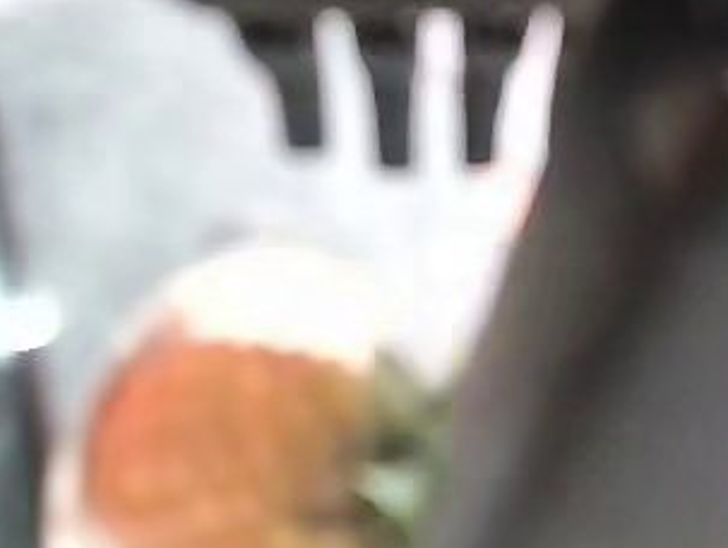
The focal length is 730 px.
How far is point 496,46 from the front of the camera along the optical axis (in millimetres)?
128

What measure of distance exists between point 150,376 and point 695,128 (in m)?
0.229

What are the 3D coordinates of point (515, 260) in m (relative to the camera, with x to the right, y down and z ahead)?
(0.014, -0.001, 0.067)

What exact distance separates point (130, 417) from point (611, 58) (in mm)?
223

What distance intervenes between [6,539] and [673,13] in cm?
26.7

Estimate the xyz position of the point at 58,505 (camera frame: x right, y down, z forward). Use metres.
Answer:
(-0.098, 0.075, 0.254)

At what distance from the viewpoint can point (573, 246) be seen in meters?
0.057

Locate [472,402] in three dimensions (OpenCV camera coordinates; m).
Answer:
(0.012, 0.014, 0.077)

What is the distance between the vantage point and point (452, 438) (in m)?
0.082

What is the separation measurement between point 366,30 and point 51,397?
193mm

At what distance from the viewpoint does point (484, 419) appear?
0.246 ft

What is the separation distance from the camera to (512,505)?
0.246 feet

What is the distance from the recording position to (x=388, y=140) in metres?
0.165

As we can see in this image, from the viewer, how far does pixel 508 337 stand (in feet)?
0.228

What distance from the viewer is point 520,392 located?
69 mm

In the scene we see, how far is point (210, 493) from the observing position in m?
0.228
